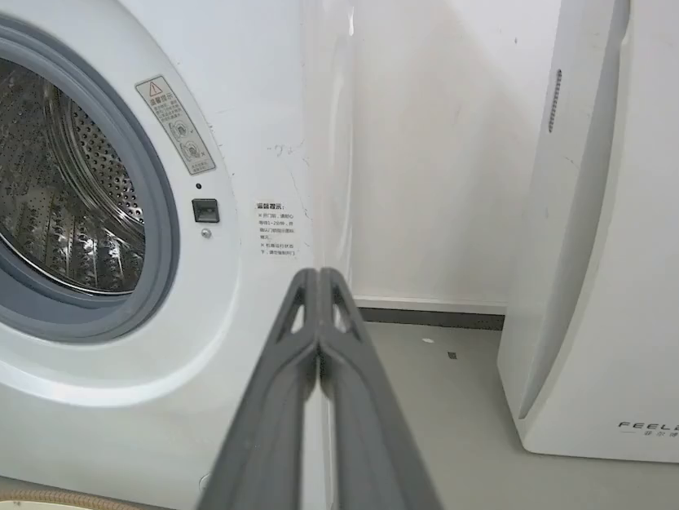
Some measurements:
[request] Between the spot at pixel 642,321 and the spot at pixel 605,99, what's closest to the camera?
[reply] the spot at pixel 605,99
[request] Checking: how far is the spot at pixel 54,450 from my camera right now?
[reply] around 526 mm
[request] Verify: the spot at pixel 306,255 has smaller depth from the camera than the spot at pixel 310,43. Yes or no?
[reply] no
[request] What's the distance to the spot at pixel 614,101 from the camera position?
[reply] around 439 mm
[request] Please compute the straight-line distance between the spot at pixel 317,479 and the spot at pixel 605,99.
[reply] around 531 mm
[request] From the camera's point of view, is the spot at pixel 317,479 more than 300 mm away? Yes or no?
[reply] yes
